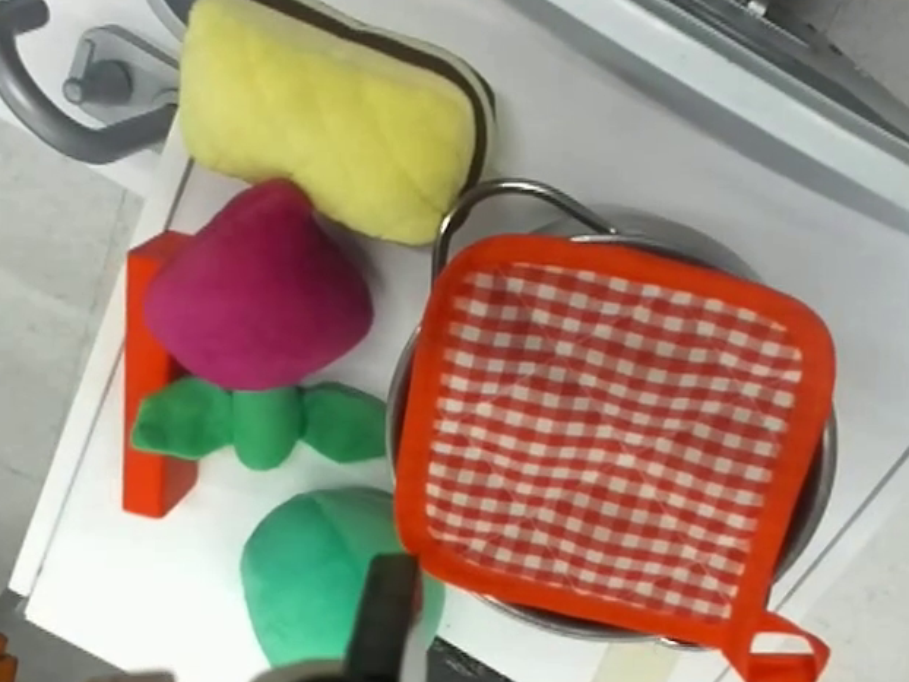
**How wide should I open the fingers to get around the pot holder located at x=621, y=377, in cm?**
Roughly 10.7 cm

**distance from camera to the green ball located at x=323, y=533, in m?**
Roughly 0.335 m

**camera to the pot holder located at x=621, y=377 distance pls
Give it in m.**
Roughly 0.280 m

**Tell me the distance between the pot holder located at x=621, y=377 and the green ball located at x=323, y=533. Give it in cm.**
Roughly 11.3 cm

